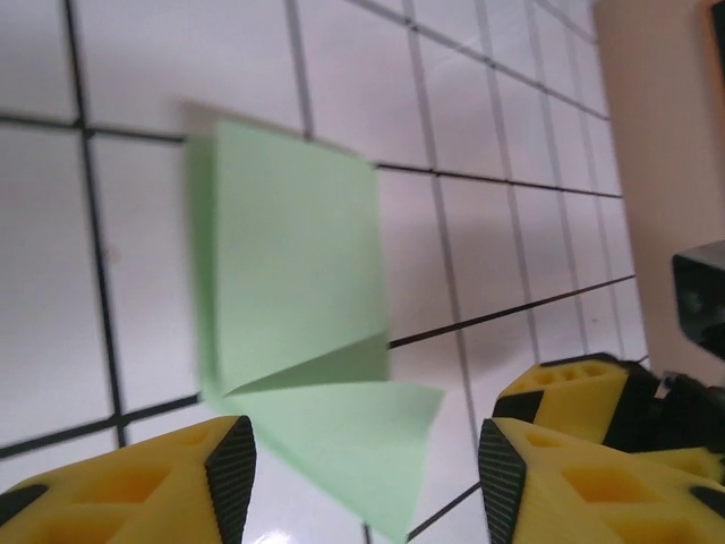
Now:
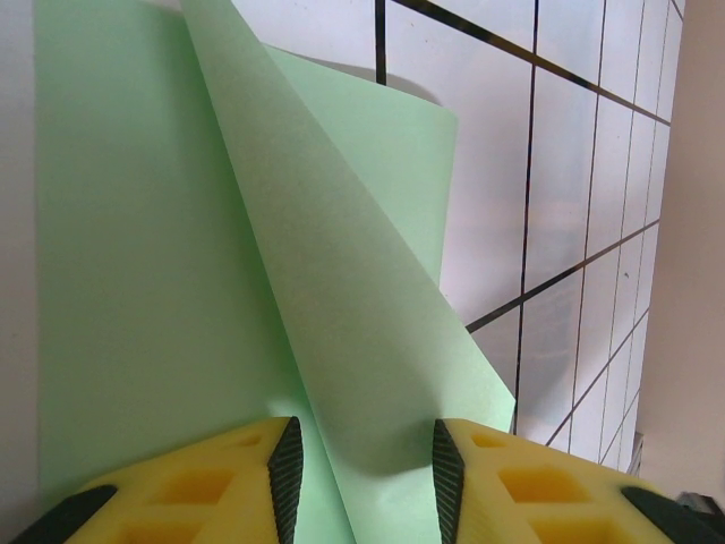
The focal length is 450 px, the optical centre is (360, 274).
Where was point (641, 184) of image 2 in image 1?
[593, 246]
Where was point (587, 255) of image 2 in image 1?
[530, 300]
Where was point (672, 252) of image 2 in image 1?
[662, 304]
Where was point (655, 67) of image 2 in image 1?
[579, 158]
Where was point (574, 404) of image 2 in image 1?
hidden
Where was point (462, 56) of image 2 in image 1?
[373, 179]
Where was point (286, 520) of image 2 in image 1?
on the gripper
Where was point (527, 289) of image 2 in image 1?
[462, 319]
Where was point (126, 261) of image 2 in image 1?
[200, 280]
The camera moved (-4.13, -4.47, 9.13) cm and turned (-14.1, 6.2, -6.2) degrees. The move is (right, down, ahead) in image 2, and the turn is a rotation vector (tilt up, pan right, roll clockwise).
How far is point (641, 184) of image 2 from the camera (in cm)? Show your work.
Match in image 1: (593, 246)
Lens distortion: small
With the camera's turn undone = (593, 246) rotated by (14.1, -6.2, 6.2) degrees = (549, 158)
Disparity in x = 549 - 641 = -92 px
Pixels from centre = 549 - 360 = 189 px
Depth = (focal length × move right - pixels from centre × move ahead) / disparity = (450 × (-4.13) - 189 × 9.13) / (-92) = (-1858.5 - 1725.57) / (-92) = -3584.07 / (-92) = 39.0 cm
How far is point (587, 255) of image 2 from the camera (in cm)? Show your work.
Match in image 1: (530, 300)
Lens distortion: small
With the camera's turn undone = (530, 300) rotated by (14.1, -6.2, 6.2) degrees = (480, 205)
Disparity in x = 480 - 587 = -107 px
Pixels from centre = 480 - 360 = 120 px
Depth = (focal length × move right - pixels from centre × move ahead) / disparity = (450 × (-4.13) - 120 × 9.13) / (-107) = (-1858.5 - 1095.6) / (-107) = -2954.1 / (-107) = 27.6 cm
